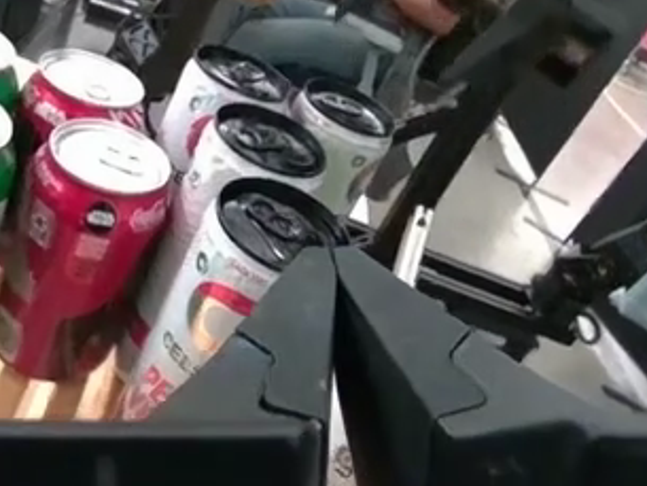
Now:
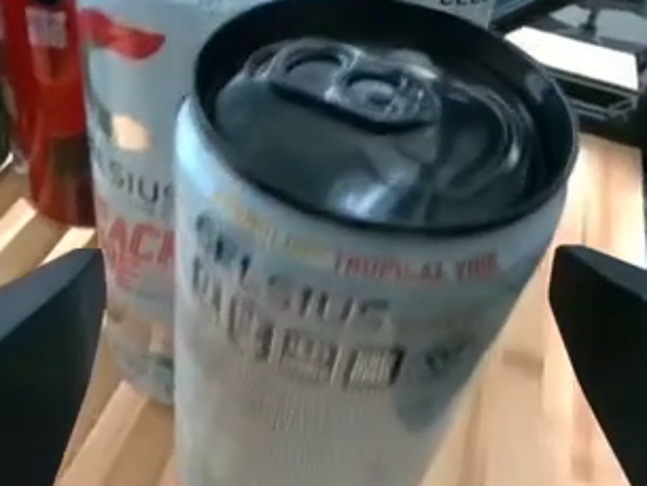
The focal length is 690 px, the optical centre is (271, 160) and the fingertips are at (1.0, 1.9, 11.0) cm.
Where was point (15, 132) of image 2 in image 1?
[9, 309]
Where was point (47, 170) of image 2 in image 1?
[48, 341]
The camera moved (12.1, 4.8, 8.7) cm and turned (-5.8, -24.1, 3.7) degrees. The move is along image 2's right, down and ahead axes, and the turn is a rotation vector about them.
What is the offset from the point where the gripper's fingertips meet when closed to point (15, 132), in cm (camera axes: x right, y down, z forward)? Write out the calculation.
Match in image 1: (9, 309)
Lens distortion: small
With the camera's turn undone = (9, 309) rotated by (5.8, 24.1, -3.7) degrees = (320, 236)
Disparity in x = 320 − 15 = 305 px
Pixels from centre = 320 − 271 = 49 px
Depth = (focal length × move right − pixels from centre × move ahead) ÷ disparity = (690 × 12.1 − 49 × 8.7) ÷ 305 = (8349 − 426.3) ÷ 305 = 7922.7 ÷ 305 = 26.0 cm
Right of the camera = (x − centre x) × depth ÷ focal length = (15 − 271) × 26.0 ÷ 690 = -9.6 cm
Down from the camera = (y − centre y) × depth ÷ focal length = (132 − 160) × 26.0 ÷ 690 = -1.1 cm
From the fingertips = (right, down, depth) − fingertips = (-9.6, -1.1, 26.0) − (1.0, 1.9, 11.0) = (-10.6, -3.0, 15.0) cm
Would the fingertips close on that exact spot? no
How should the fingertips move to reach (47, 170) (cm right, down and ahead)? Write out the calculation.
Match in image 1: (48, 341)
Lens distortion: small
With the camera's turn undone = (48, 341) rotated by (5.8, 24.1, -3.7) degrees = (356, 266)
Disparity in x = 356 − 47 = 309 px
Pixels from centre = 356 − 271 = 85 px
Depth = (focal length × move right − pixels from centre × move ahead) ÷ disparity = (690 × 12.1 − 85 × 8.7) ÷ 309 = (8349 − 739.5) ÷ 309 = 7609.5 ÷ 309 = 24.6 cm
Right of the camera = (x − centre x) × depth ÷ focal length = (47 − 271) × 24.6 ÷ 690 = -8.0 cm
Down from the camera = (y − centre y) × depth ÷ focal length = (170 − 160) × 24.6 ÷ 690 = 0.4 cm
From the fingertips = (right, down, depth) − fingertips = (-8.0, 0.4, 24.6) − (1.0, 1.9, 11.0) = (-9.0, -1.5, 13.6) cm
Would the fingertips close on that exact spot? no
